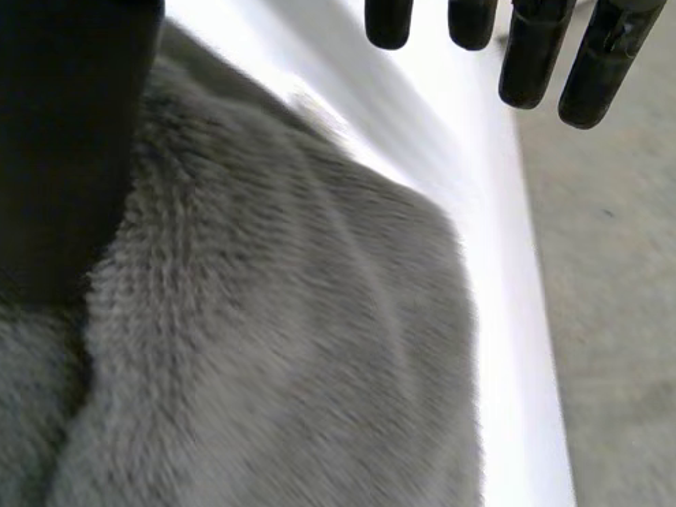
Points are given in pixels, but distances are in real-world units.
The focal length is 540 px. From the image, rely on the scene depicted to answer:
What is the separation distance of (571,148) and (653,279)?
0.221 meters

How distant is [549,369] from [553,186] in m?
0.258

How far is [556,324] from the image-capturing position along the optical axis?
2.198ft

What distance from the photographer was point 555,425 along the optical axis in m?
0.599

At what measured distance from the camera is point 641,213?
0.653 metres

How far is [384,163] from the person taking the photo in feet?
1.455

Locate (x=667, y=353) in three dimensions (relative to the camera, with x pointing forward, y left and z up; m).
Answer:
(0.587, -0.371, -0.113)

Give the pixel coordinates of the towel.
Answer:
(276, 395)

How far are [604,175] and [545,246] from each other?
0.123 m

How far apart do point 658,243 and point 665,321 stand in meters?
0.096

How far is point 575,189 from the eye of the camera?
28.18 inches

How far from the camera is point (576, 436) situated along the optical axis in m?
0.613

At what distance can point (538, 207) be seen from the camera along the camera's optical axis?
73.8cm

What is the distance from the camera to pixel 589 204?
2.288 ft

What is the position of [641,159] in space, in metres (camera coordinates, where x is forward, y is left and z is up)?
(0.676, -0.396, 0.123)
